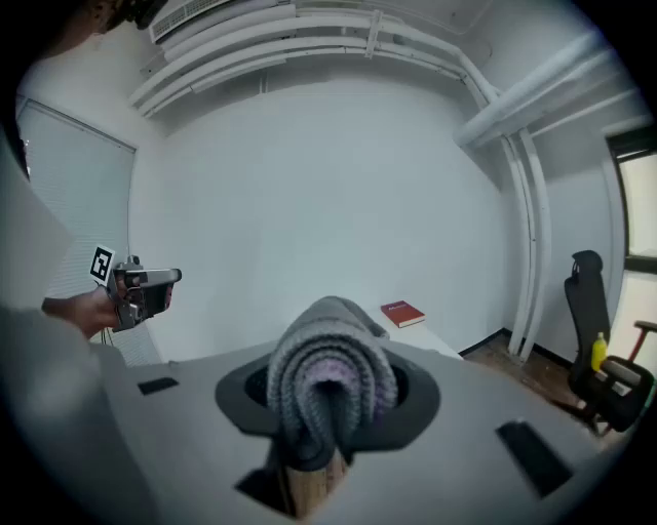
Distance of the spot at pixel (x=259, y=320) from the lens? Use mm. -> 994 millimetres
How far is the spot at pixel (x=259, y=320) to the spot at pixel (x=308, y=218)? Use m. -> 0.777 metres
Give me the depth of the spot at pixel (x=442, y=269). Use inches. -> 39.8 inches
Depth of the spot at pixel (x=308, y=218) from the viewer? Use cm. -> 96.0 centimetres
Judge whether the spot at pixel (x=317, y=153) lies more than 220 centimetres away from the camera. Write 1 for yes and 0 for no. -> 0
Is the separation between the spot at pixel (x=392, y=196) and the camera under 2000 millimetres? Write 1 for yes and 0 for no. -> 1
